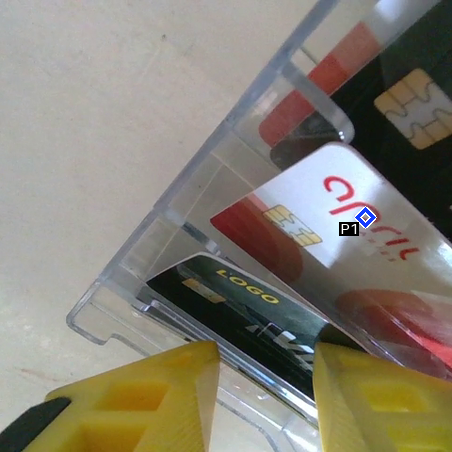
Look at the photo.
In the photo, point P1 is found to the right of the gripper.
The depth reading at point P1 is 57 millimeters.
